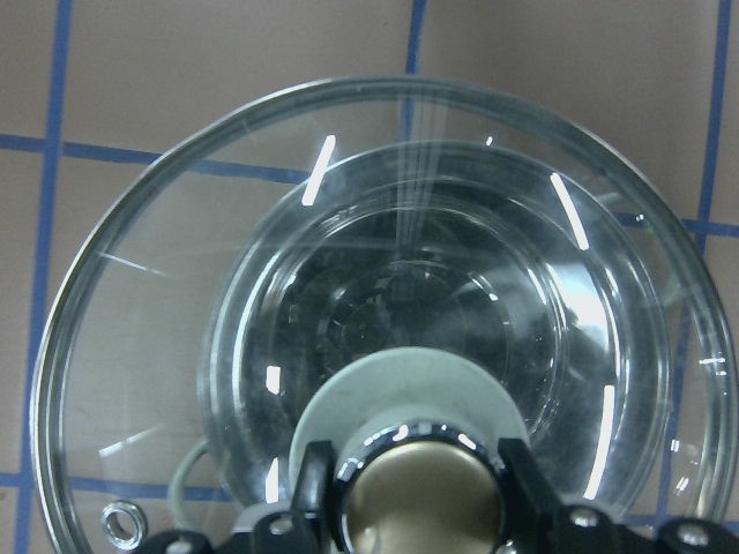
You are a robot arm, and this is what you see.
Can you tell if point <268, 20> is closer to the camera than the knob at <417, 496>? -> no
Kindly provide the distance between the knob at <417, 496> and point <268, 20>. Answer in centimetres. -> 35.8 centimetres
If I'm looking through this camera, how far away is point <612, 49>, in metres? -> 0.406 metres
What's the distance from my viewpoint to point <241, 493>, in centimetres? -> 21.2 centimetres
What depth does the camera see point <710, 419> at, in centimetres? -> 21.1 centimetres
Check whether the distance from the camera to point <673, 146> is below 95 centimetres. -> yes
